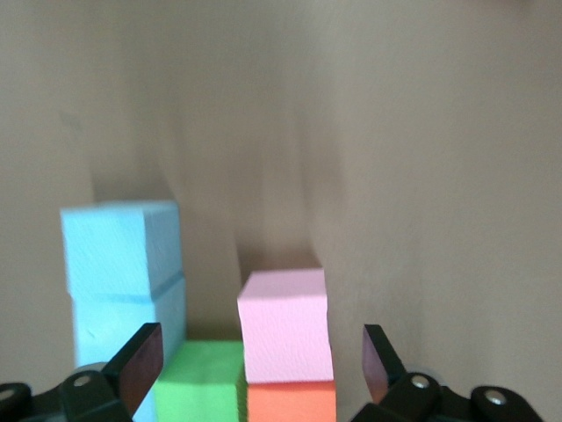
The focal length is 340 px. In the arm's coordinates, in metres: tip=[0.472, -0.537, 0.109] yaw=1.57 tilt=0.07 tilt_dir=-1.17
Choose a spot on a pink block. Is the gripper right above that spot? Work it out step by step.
Pink block: pixel (282, 303)
Where the gripper would land: (272, 305)
Gap right in the image ~ 0.006 m
Gap up in the image ~ 0.001 m
Image right, in the arm's axes = (cos(yaw), sin(yaw)) = (cos(1.57), sin(1.57)) = (0.001, 1.000)
Image up, in the arm's axes = (-sin(yaw), cos(yaw)) = (-1.000, 0.001)
Move = gap right * image right + gap up * image up = 0.006 * (0.001, 1.000) + 0.001 * (-1.000, 0.001) = (-0.001, 0.006) m
Target = tip + move = (0.472, -0.537) + (-0.001, 0.006) = (0.471, -0.531) m
Length of the move = sqrt((-0.001)**2 + 0.006**2) = 0.006 m
Lined up (within 0.02 m)? 0.006 < 0.02, so yes
